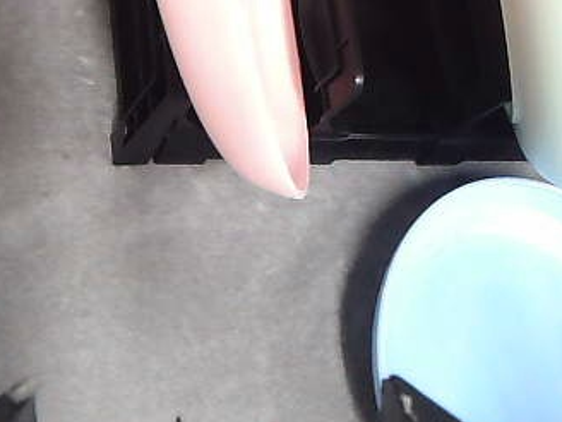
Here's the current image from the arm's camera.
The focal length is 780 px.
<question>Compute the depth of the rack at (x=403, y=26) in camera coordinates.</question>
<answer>41.5 centimetres</answer>
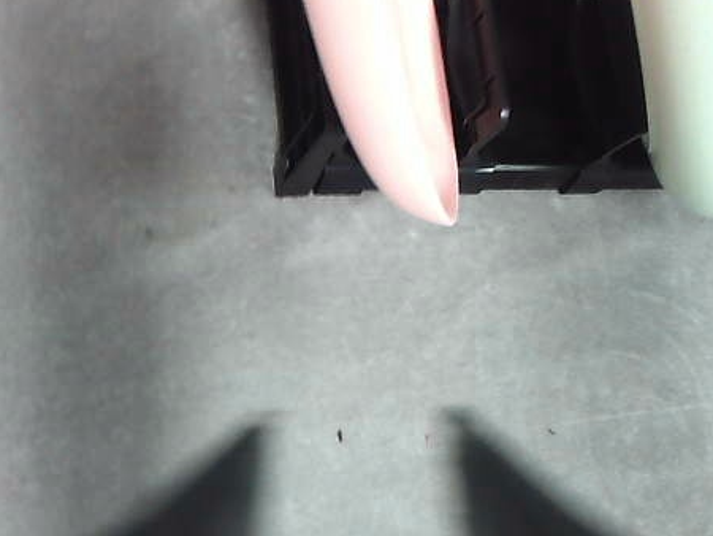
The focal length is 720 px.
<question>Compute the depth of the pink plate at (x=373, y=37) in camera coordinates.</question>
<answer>22.7 centimetres</answer>
